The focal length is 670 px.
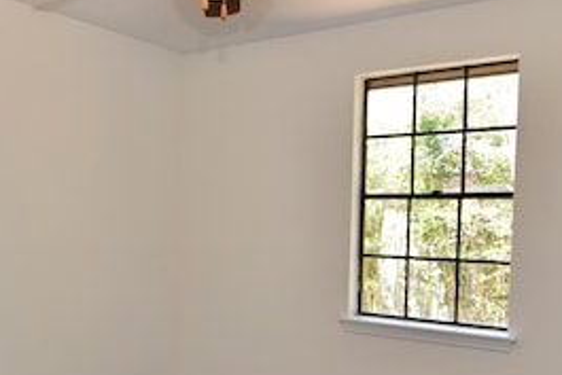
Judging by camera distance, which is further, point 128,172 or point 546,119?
point 128,172

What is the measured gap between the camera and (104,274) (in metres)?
3.71

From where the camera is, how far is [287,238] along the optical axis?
3.92 metres

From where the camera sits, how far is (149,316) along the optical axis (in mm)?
4031

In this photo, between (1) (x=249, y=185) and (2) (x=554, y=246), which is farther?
(1) (x=249, y=185)

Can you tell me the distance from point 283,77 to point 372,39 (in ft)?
1.74

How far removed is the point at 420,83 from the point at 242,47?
41.7 inches

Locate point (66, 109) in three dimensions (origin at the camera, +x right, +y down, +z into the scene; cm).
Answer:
(-114, -42, 348)

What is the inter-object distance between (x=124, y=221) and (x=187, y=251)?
0.56m

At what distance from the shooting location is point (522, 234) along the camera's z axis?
131 inches

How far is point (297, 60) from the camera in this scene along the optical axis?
3911mm

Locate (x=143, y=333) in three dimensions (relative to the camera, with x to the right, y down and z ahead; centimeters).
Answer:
(-85, 90, 398)

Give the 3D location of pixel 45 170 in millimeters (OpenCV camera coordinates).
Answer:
(-1218, -92, 3340)

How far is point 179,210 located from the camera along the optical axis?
4.29 metres

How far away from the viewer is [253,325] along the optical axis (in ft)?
13.1

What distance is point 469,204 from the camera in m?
3.51

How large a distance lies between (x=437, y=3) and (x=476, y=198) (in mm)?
942

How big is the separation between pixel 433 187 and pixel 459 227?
0.24m

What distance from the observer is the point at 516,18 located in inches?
134

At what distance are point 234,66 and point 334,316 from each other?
62.5 inches
